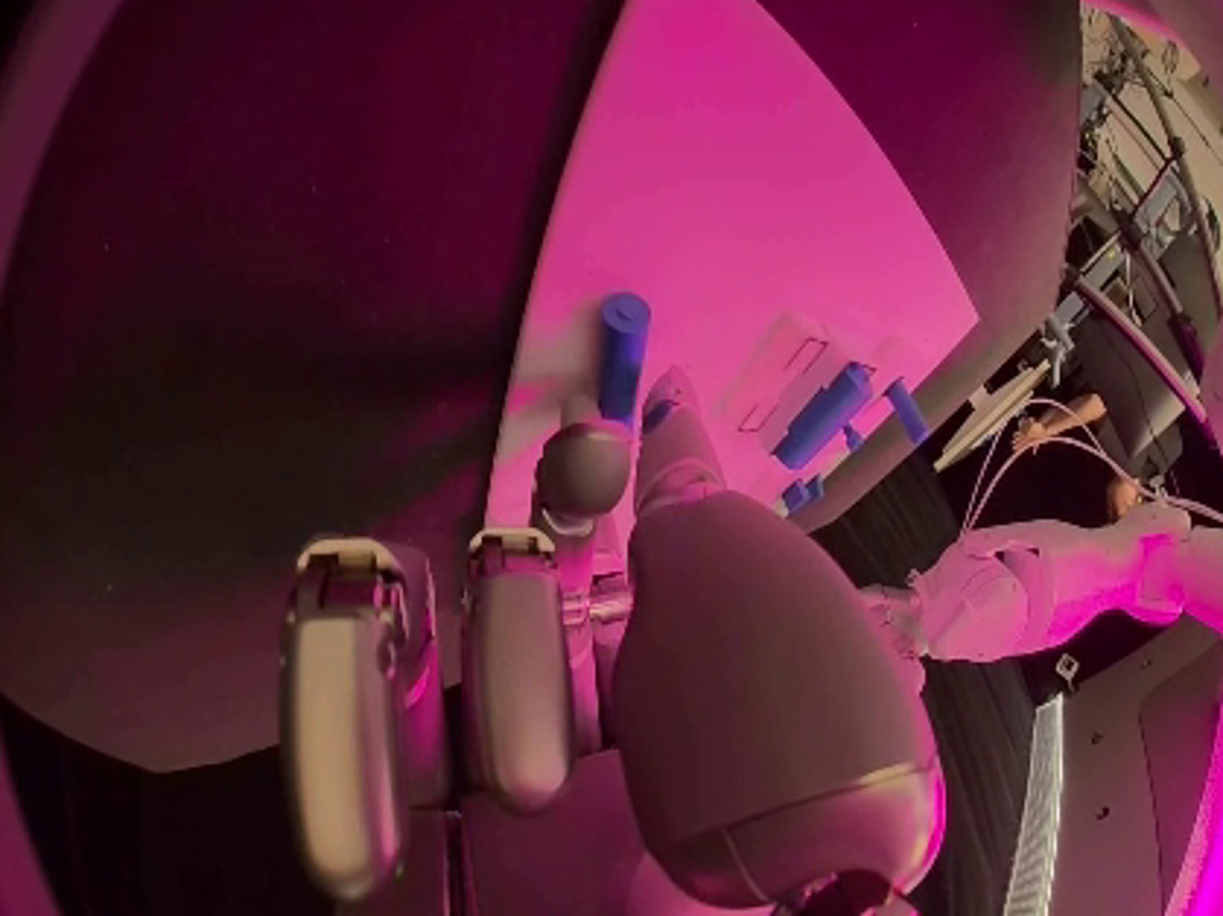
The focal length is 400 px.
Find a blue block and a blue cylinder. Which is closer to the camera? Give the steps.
Blue block: pixel (818, 421), depth ≈ 19.5 cm
Blue cylinder: pixel (626, 319), depth ≈ 10.8 cm
Comparison: 10.8 < 19.5
Closer to the camera: blue cylinder
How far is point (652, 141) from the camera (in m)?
0.08
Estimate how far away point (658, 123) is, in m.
0.07
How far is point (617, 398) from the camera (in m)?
0.12
